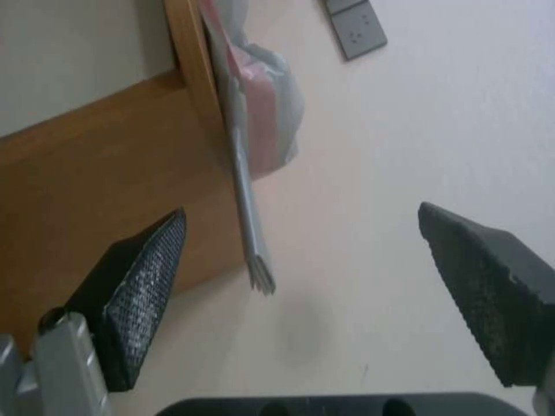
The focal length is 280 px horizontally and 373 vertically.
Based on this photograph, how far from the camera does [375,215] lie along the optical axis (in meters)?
0.479

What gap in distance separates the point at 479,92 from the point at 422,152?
144mm

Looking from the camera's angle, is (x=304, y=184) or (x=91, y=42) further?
(x=304, y=184)

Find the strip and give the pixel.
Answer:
[250, 231]

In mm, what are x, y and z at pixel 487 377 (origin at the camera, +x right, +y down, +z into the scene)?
(308, 190, 410)

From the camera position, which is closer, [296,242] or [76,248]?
[76,248]

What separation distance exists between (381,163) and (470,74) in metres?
0.219

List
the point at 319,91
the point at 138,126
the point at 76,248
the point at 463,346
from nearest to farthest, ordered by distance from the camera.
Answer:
the point at 138,126 < the point at 76,248 < the point at 463,346 < the point at 319,91

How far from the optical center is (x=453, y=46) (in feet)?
1.759

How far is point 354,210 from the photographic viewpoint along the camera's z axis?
1.587 ft

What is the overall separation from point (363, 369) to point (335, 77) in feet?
1.293

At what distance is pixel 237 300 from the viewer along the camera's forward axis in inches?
18.48

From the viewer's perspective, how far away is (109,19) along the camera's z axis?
0.180 m

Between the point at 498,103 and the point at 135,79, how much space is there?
59.5 cm

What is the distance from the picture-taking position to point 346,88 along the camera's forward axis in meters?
0.535

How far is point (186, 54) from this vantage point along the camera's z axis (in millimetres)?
157

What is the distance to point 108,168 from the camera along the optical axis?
188mm

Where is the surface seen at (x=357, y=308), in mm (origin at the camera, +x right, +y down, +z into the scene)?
(127, 123, 451)
